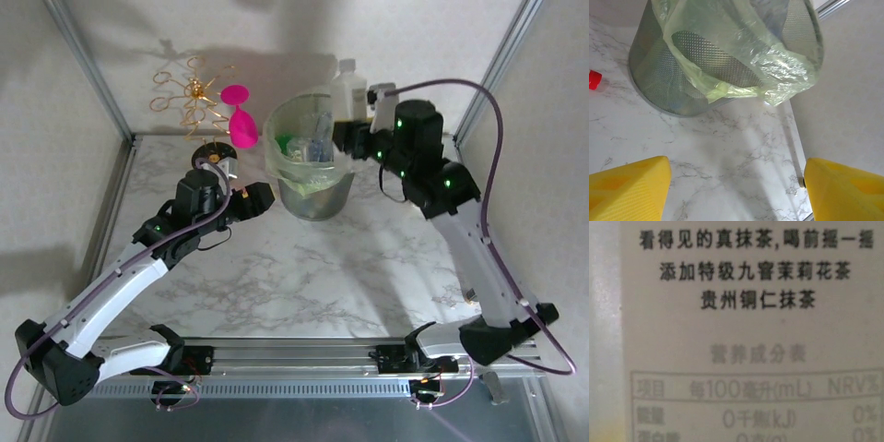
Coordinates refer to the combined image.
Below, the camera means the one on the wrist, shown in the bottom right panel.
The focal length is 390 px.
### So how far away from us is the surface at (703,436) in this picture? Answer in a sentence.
The surface at (703,436) has a depth from the camera of 2.2 inches.

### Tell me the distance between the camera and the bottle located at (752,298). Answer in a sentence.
The distance between the lens and the bottle located at (752,298) is 2.1 inches.

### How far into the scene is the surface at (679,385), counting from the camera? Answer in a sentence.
The surface at (679,385) appears at a camera distance of 2.2 inches.

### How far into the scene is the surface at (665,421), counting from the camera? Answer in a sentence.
The surface at (665,421) has a depth from the camera of 2.2 inches.

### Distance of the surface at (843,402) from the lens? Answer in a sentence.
From the viewpoint of this photo, the surface at (843,402) is 2.2 inches away.

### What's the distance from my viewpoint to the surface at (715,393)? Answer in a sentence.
The surface at (715,393) lies at roughly 2.2 inches from the camera.

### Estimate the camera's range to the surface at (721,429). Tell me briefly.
The surface at (721,429) is at a depth of 2.2 inches.

